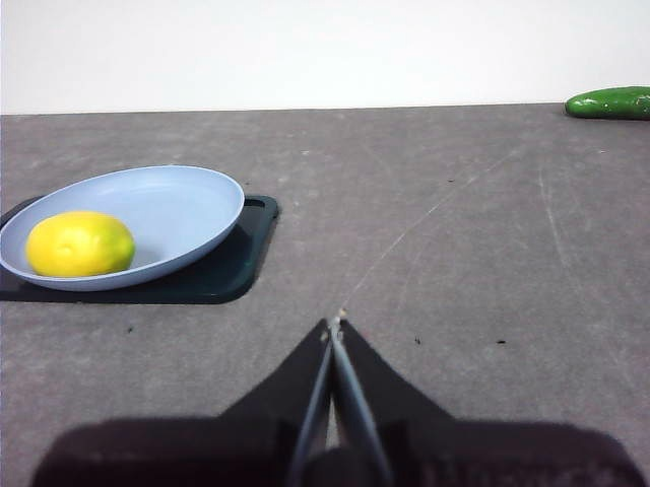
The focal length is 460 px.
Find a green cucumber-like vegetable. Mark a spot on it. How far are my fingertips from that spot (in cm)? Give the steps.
Where the fingertips would meet: pixel (336, 351), depth ≈ 12.3 cm
Green cucumber-like vegetable: pixel (628, 101), depth ≈ 63.5 cm
Ahead = object depth - fingertip depth = 63.5 - 12.3 = 51.2 cm
Right of the fingertips ≈ 40.7 cm
Down from the fingertips ≈ -22.4 cm
Total distance = sqrt(ahead^2 + right^2 + down^2) = sqrt(51.2^2 + 40.7^2 + (-22.4)^2) = 69.1 cm
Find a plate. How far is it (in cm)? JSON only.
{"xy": [179, 210], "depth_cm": 44.3}
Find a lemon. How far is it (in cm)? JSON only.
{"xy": [73, 244], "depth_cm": 31.7}
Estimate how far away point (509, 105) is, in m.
0.741
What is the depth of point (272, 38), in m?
0.718
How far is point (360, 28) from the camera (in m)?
0.705
